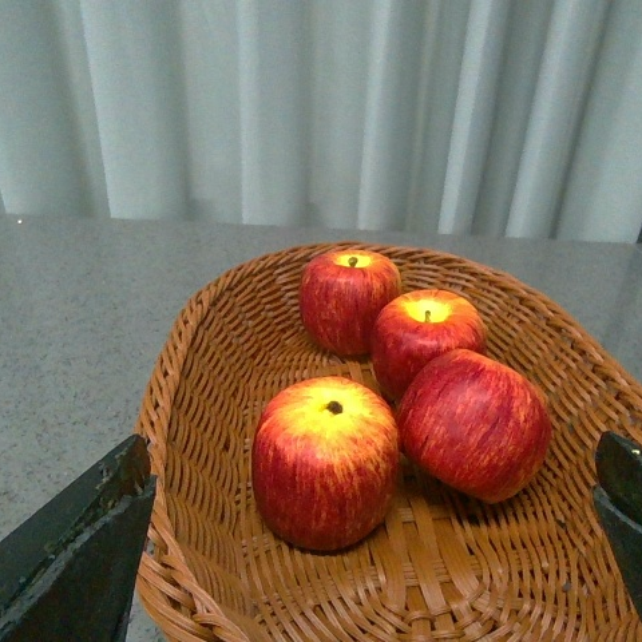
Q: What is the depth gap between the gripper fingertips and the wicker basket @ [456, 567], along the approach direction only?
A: approx. 3 in
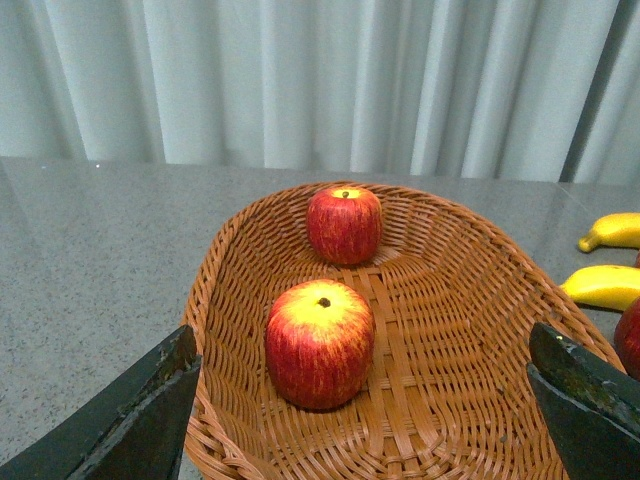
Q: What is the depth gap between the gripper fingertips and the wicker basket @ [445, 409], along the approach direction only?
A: approx. 3 in
